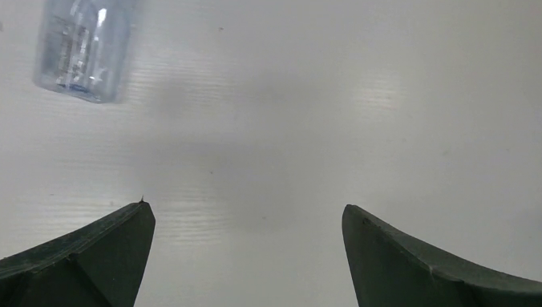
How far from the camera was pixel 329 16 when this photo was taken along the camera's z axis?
12.61 inches

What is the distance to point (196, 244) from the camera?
319mm

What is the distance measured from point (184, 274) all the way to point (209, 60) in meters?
0.197

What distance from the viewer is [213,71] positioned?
0.981 feet

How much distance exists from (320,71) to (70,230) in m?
0.261

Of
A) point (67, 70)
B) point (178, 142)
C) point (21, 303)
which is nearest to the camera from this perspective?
point (21, 303)

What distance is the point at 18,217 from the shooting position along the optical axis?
10.73 inches

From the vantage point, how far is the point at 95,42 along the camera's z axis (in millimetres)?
250

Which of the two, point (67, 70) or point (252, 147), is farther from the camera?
point (252, 147)

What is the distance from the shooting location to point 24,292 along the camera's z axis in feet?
0.214

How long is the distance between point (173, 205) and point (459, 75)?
314mm

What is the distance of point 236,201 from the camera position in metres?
0.323

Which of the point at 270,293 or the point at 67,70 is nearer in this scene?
the point at 67,70

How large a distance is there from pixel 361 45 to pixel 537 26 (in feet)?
0.689

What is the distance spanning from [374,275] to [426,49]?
308 millimetres

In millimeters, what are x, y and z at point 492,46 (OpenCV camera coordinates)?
(230, -111, 375)

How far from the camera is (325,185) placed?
1.135 feet

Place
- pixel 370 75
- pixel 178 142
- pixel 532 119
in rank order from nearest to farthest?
pixel 178 142 → pixel 370 75 → pixel 532 119

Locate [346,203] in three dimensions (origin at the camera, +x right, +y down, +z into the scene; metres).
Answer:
(0.077, 0.051, 0.356)

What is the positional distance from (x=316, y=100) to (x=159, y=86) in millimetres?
141

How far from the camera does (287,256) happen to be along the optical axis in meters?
0.347

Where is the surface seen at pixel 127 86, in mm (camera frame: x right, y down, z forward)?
(-118, -54, 282)

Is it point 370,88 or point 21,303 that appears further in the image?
point 370,88
